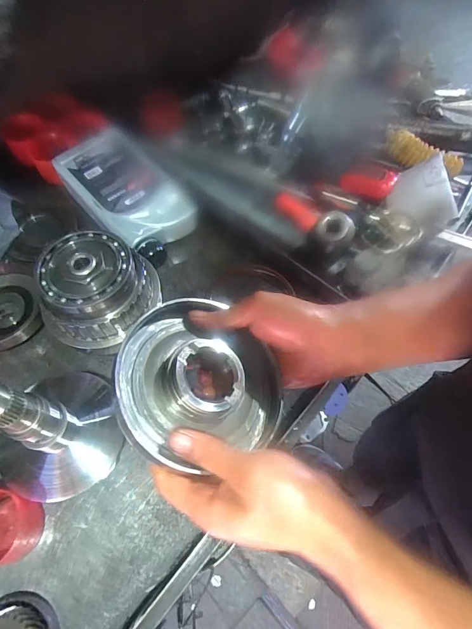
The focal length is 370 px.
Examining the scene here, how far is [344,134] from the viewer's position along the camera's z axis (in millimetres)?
657

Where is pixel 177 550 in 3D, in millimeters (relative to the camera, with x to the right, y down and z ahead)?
(-57, 233, 362)

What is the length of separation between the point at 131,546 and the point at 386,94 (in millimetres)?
850

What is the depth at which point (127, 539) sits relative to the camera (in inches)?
14.44

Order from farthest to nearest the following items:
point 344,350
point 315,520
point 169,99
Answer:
point 169,99 > point 344,350 > point 315,520

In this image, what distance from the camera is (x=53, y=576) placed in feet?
1.168

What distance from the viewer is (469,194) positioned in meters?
0.642

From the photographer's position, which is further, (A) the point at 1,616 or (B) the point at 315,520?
(A) the point at 1,616

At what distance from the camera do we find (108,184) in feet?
1.746

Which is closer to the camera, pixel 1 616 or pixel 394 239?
pixel 1 616

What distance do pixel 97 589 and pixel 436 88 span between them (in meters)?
1.018

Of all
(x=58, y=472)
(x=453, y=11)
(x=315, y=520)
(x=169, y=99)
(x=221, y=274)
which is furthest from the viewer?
(x=453, y=11)

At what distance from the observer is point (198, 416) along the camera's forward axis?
0.282m

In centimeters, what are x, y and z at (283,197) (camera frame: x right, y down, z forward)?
(8.1, -19.8, 61.9)

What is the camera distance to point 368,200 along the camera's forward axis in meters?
0.586

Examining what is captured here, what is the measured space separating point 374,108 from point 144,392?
72.1 centimetres

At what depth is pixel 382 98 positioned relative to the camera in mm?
717

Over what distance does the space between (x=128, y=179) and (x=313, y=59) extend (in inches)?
21.17

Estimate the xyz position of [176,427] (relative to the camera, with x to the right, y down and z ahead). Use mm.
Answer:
(-44, 83, 270)

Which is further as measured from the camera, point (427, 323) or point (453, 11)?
point (453, 11)

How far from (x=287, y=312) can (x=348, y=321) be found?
5.1 cm

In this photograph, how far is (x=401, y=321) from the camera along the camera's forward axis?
1.005 ft

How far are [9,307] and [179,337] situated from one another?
0.320 m
